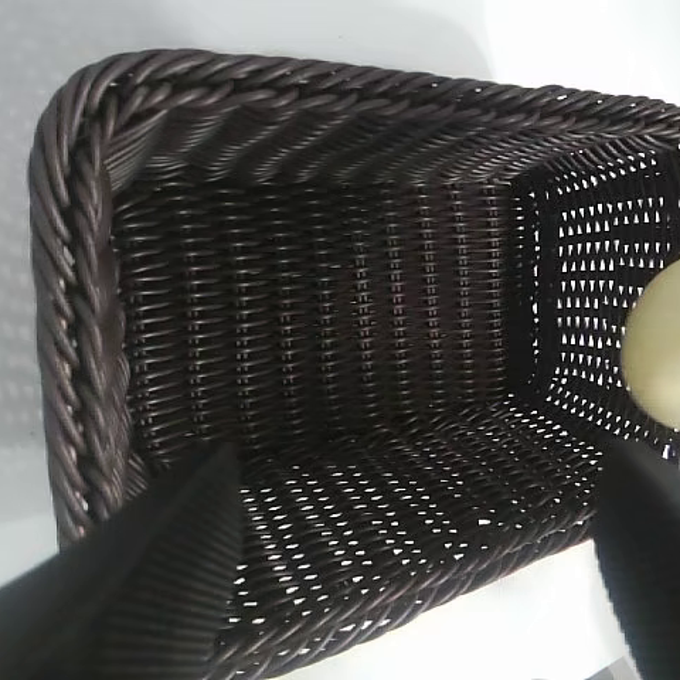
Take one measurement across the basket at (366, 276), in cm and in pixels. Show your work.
True size ≈ 18.3 cm
Edges: (335, 652), (383, 70)
Apparent size = sqrt((383 - 335)^2 + (652 - 70)^2) = 584 px
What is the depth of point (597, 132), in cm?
28.3
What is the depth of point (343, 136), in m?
0.250
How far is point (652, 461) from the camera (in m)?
0.113
